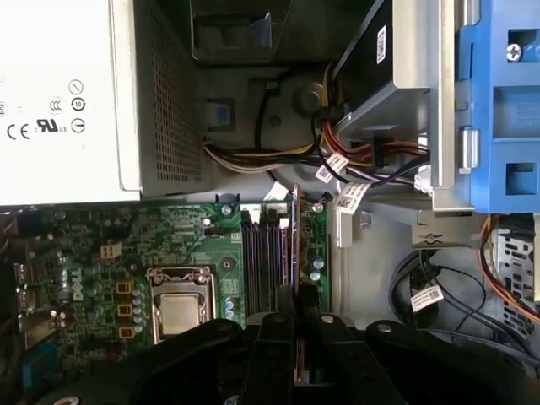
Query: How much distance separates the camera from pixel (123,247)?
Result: 26.7 cm
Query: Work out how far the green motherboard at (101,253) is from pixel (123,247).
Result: 1.8 cm
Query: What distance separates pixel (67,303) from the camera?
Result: 26.9 cm
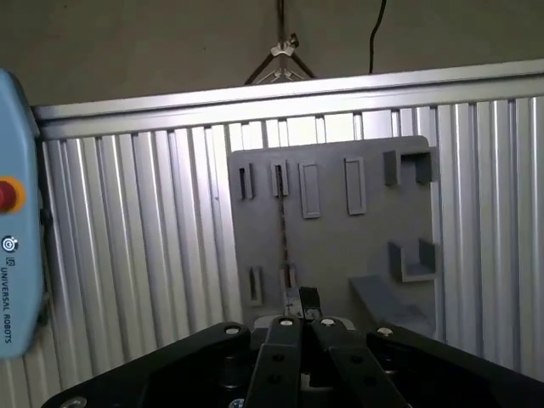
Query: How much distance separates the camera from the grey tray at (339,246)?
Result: 35.4 cm
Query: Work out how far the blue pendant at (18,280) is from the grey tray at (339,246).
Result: 32.8 cm
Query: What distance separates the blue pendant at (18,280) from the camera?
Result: 33.3 cm
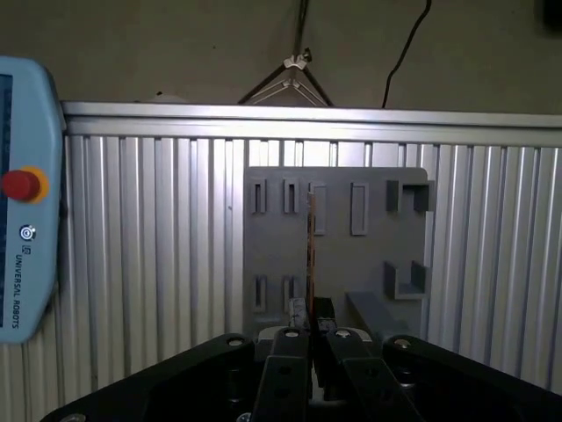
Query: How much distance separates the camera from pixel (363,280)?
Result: 40.0 cm
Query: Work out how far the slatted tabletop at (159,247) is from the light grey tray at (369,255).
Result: 24.2 cm
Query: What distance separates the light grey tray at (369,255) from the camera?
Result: 39.7 cm
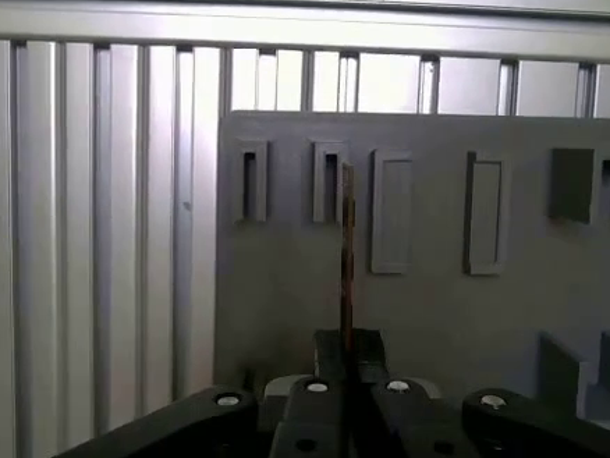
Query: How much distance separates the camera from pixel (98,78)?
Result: 26.2 cm
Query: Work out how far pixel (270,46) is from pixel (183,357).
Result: 16.0 cm
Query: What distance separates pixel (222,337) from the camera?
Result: 27.5 cm
